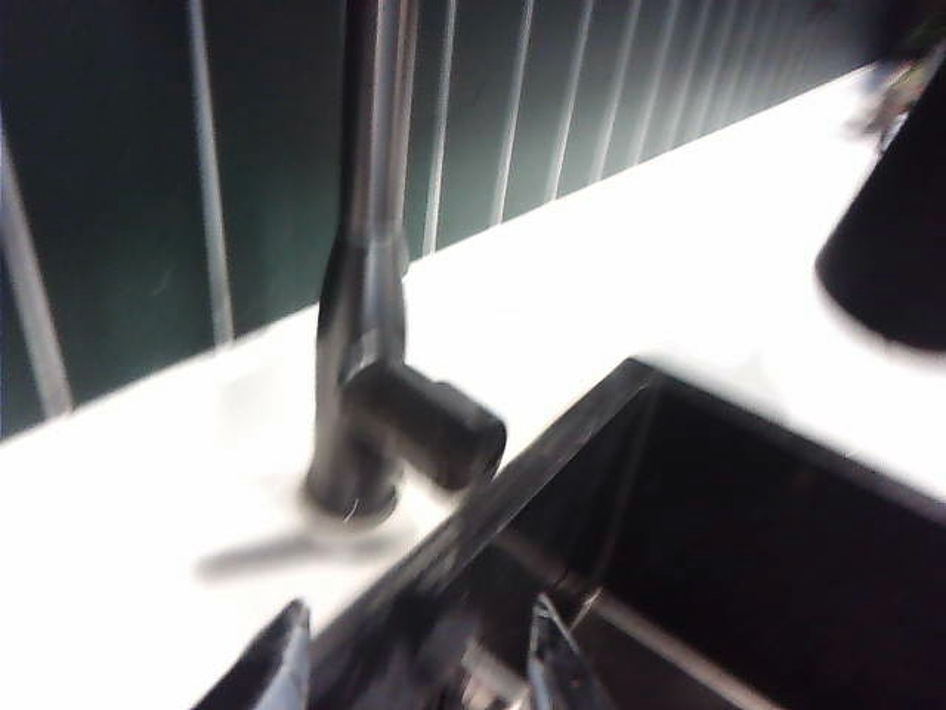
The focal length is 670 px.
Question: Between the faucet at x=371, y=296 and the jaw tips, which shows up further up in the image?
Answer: the faucet at x=371, y=296

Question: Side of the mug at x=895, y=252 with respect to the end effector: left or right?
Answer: right

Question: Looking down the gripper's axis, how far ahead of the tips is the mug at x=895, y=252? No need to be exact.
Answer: approx. 0.19 meters

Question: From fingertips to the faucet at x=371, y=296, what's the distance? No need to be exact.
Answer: approx. 0.18 meters

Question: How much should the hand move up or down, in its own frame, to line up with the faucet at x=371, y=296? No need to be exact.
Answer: 0.03 meters down

